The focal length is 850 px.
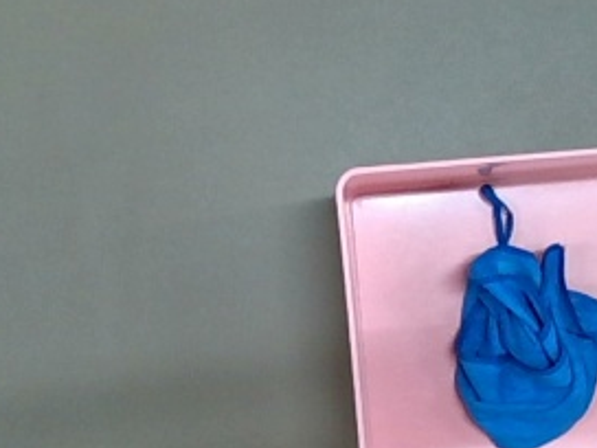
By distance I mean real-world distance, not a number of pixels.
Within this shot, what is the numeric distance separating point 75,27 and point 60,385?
0.259 meters

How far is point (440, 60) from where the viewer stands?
0.614 m

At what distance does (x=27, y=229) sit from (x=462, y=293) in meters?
0.319

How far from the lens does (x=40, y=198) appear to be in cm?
62.6

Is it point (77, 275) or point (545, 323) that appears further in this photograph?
point (77, 275)

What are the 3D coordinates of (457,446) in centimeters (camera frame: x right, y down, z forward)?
(11.8, 16.5, 61.4)

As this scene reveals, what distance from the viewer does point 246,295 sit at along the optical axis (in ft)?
2.033

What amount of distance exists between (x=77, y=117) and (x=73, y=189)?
0.170 feet

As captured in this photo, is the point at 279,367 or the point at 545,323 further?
the point at 279,367

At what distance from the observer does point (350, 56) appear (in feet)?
2.023

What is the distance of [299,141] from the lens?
0.618 meters

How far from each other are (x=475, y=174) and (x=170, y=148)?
21.8 centimetres

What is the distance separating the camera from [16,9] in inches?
24.70

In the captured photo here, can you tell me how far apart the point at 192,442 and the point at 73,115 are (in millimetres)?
253

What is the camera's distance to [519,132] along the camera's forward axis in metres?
0.612

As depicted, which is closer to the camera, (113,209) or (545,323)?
(545,323)

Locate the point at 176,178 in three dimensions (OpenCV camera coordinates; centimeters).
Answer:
(-8.7, -3.1, 62.2)

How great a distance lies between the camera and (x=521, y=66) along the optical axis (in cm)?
61.1

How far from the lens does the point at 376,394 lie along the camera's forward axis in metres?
0.617

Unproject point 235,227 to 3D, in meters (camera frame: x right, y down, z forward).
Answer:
(-0.045, 0.004, 0.620)

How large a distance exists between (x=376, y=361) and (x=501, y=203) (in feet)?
0.478
